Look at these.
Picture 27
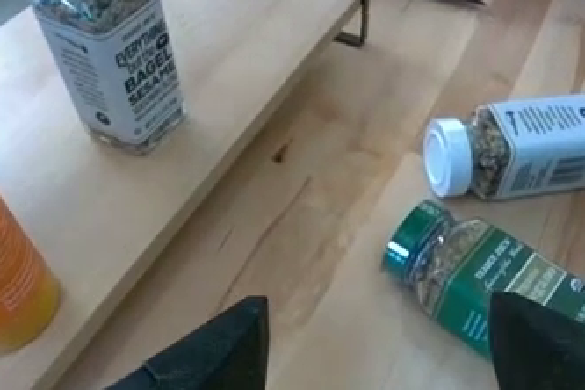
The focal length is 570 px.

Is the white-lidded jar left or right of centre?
left

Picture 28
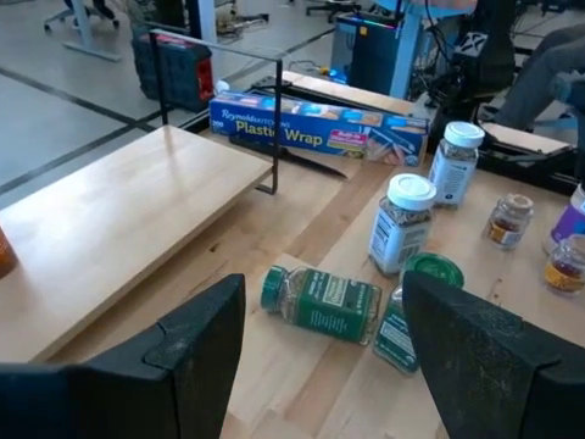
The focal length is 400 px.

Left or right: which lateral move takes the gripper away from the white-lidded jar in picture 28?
left

